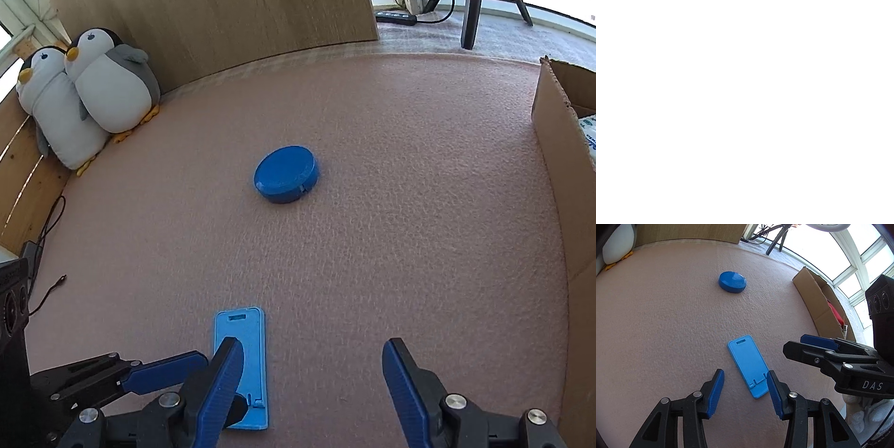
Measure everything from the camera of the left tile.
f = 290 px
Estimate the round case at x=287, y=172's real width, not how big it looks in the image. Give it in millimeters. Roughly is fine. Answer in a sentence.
The width of the round case at x=287, y=172 is 49 mm.
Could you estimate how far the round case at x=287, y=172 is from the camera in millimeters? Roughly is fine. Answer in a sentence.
From where the picture was taken, the round case at x=287, y=172 is about 208 mm away.
